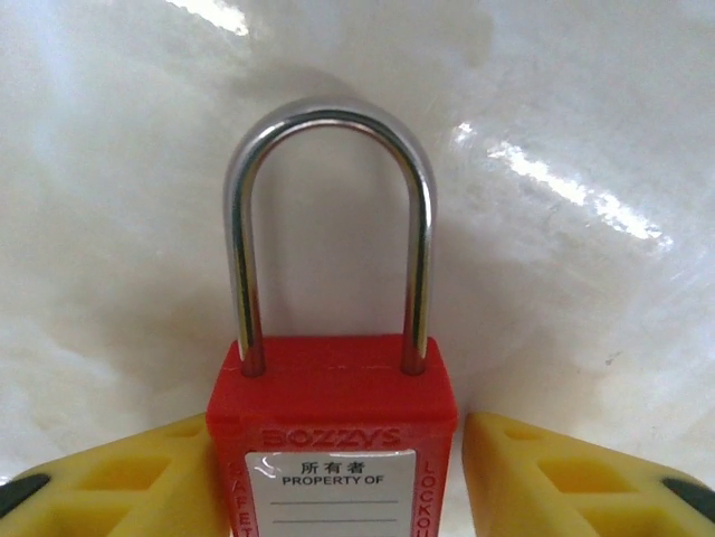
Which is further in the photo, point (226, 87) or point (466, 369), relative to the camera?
point (466, 369)

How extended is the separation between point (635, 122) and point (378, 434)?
0.204 feet

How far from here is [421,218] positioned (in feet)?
0.208

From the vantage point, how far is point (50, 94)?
0.209 feet

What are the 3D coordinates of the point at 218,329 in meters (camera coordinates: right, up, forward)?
(-0.025, -0.011, 0.082)

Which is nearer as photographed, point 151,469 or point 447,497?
point 151,469

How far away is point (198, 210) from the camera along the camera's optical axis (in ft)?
0.236

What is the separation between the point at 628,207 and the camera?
0.073 metres

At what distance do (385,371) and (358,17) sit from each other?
0.176 feet

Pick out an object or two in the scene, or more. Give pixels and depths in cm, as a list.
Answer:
- steel shackle (330,123): 5.9 cm
- red padlock (335,386): 7.1 cm

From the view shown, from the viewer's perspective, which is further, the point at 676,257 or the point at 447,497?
the point at 447,497

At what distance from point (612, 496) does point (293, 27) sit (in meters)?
0.079

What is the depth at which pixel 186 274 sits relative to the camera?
7.7cm

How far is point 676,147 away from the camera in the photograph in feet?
0.225

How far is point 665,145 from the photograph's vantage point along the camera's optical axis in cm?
6.9

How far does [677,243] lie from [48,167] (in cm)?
10.6

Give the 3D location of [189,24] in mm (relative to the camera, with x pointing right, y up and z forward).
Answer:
(-22, 34, 60)

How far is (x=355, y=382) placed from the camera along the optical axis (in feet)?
0.235
